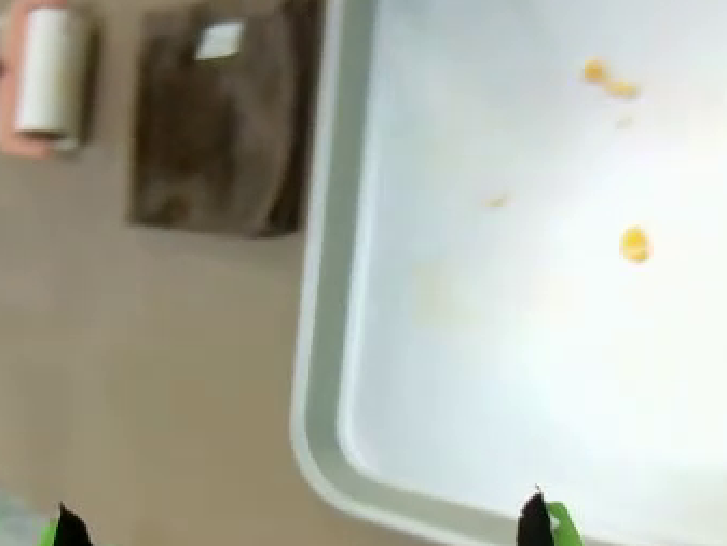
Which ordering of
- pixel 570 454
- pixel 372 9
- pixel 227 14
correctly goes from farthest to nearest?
1. pixel 227 14
2. pixel 372 9
3. pixel 570 454

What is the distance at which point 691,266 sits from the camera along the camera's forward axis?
34.9 centimetres

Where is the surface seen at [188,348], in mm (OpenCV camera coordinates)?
(-122, 53, 540)

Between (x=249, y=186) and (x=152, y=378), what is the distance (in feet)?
0.553

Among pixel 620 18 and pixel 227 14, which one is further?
pixel 227 14

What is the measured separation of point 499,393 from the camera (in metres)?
0.401

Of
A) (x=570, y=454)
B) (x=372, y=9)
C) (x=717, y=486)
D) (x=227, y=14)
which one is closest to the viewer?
(x=717, y=486)

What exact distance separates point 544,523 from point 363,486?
1.036ft

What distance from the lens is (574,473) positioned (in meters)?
0.375

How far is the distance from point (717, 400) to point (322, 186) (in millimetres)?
239

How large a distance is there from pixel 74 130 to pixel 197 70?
14.7 cm

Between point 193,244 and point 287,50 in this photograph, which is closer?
point 287,50

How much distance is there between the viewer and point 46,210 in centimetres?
65.2

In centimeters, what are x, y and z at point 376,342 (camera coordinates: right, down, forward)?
(0.8, 3.9, 44.5)

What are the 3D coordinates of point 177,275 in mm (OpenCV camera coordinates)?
(-131, 1, 549)

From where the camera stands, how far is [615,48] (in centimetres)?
37.2

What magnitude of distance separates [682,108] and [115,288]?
0.429 meters

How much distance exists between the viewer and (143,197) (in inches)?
22.06

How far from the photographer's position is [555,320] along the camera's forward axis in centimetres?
38.7

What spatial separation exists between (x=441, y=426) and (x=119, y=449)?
0.953 ft

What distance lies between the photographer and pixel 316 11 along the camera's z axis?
48.0 cm

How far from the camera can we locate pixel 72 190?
0.630m

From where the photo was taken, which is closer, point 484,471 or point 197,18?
point 484,471
